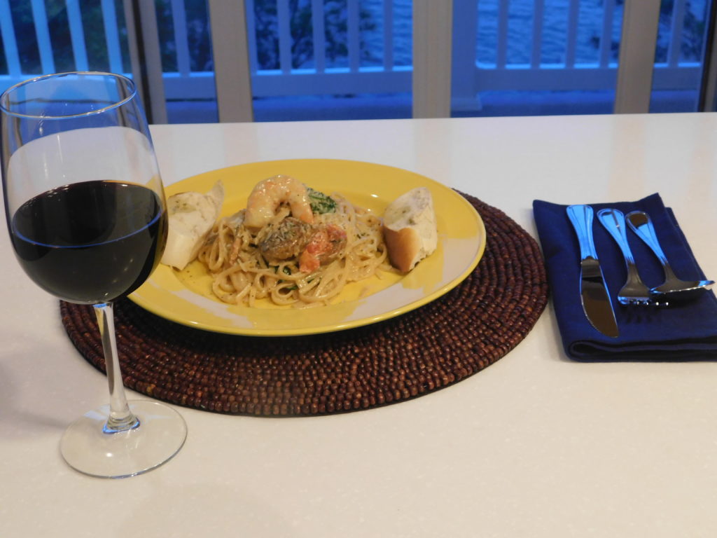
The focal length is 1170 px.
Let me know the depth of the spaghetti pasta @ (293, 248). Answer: ~37.2 inches.
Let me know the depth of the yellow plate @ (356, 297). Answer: ~36.2 inches.
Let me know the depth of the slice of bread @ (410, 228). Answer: ~36.2 inches.
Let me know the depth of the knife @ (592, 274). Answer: ~36.0 inches.
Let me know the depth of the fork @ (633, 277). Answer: ~35.6 inches.
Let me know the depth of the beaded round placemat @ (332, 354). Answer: ~33.3 inches.
